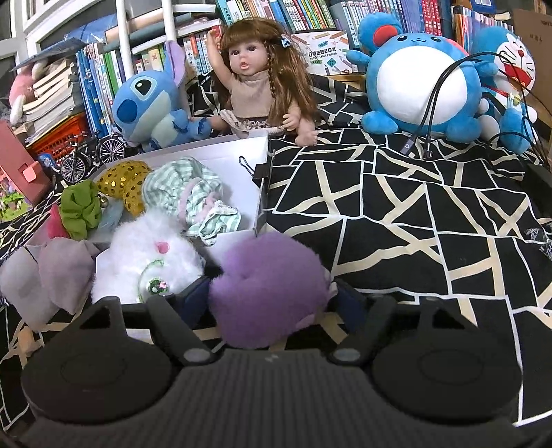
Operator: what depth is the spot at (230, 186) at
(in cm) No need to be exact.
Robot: 29cm
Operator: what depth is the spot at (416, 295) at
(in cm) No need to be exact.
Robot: 14cm
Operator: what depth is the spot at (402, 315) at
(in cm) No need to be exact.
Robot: 7cm
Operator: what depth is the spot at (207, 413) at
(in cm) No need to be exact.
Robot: 4cm
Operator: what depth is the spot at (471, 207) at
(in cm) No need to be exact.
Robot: 20cm
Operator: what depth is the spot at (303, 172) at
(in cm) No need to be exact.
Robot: 30cm
